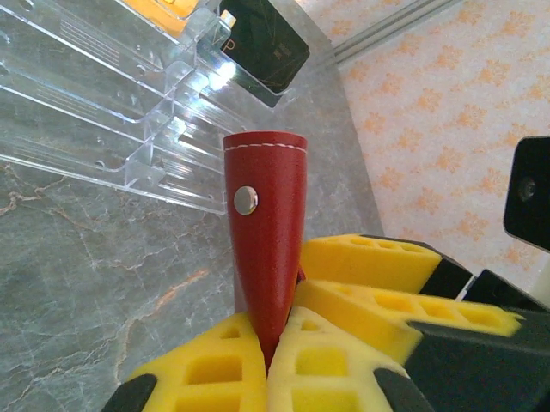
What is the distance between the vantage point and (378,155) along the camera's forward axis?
30.75 inches

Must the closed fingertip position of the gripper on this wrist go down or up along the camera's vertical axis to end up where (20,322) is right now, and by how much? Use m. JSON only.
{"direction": "down", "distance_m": 0.020}

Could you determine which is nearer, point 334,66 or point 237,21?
point 237,21

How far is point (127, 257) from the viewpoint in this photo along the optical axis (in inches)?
8.48

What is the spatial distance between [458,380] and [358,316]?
0.027 meters

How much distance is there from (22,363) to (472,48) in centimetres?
85.1

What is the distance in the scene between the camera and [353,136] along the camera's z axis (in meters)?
0.729

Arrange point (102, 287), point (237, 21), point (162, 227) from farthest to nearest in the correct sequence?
point (162, 227) > point (237, 21) > point (102, 287)

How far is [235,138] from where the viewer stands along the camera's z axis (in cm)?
7.8

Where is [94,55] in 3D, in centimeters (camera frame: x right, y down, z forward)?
(-11.8, -10.1, 22.3)

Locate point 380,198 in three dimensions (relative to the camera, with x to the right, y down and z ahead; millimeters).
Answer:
(250, -19, 770)

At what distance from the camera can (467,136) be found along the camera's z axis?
68.1cm

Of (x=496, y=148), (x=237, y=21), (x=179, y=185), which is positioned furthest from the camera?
(x=496, y=148)

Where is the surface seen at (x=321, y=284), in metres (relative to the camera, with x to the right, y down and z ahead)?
(0.016, 0.024, 0.104)

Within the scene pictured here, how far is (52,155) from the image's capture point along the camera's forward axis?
0.635ft

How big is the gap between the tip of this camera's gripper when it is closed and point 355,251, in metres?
0.069

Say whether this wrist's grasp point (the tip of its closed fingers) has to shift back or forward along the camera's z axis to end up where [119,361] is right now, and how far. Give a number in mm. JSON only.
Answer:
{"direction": "forward", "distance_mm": 99}

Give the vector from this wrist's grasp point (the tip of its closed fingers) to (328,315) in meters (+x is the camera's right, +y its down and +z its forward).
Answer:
(0.015, -0.004, 0.003)

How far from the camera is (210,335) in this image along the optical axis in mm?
78

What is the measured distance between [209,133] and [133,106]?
0.081 metres

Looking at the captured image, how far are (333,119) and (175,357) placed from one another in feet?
2.060

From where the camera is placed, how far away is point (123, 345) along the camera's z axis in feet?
0.646

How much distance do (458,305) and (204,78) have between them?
0.677 feet

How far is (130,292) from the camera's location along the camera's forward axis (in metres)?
0.210

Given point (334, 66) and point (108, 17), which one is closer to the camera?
point (108, 17)

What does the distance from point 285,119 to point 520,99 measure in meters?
0.490
